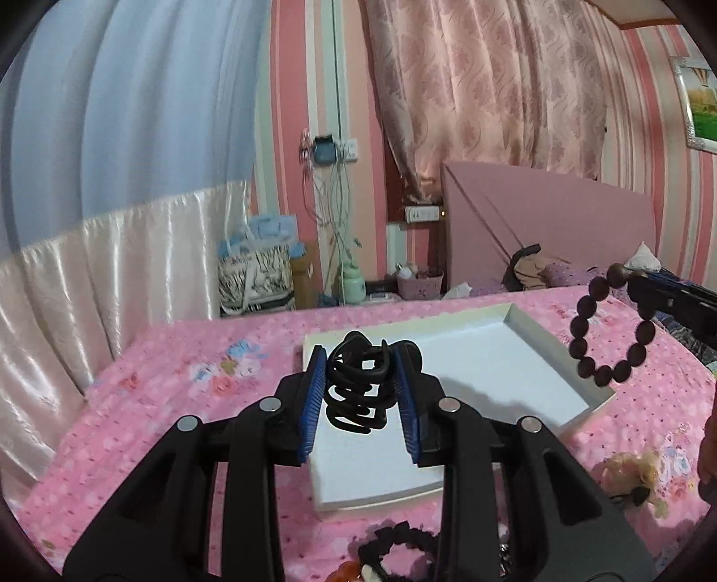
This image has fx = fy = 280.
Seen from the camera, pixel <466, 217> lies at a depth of 101.1cm.
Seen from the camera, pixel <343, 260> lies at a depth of 114.2cm.
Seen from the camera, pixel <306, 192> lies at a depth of 103.8cm.
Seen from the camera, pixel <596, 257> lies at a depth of 109.3cm.
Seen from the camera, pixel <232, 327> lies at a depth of 41.6cm.
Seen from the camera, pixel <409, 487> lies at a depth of 18.3cm.
